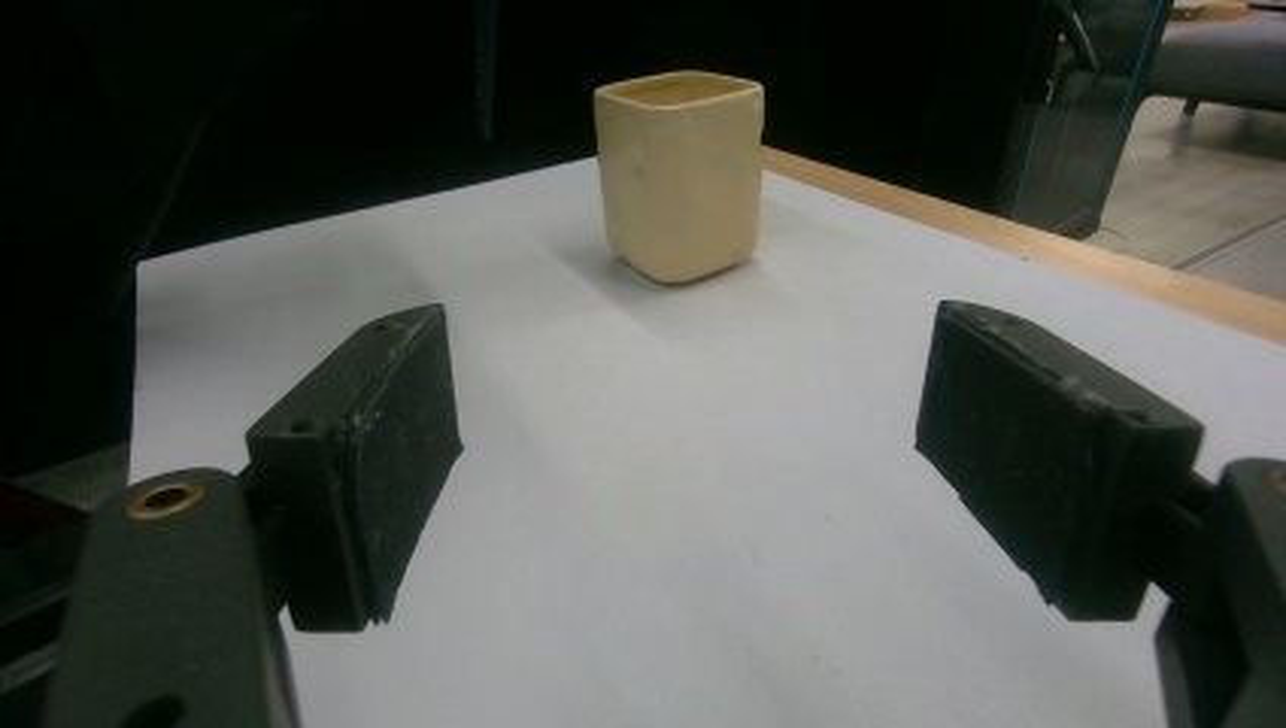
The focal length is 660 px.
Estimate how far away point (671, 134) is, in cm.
35.9
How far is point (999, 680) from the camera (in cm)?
19.2
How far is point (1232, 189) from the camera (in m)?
2.30
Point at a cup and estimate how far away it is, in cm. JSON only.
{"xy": [677, 119], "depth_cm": 35.5}
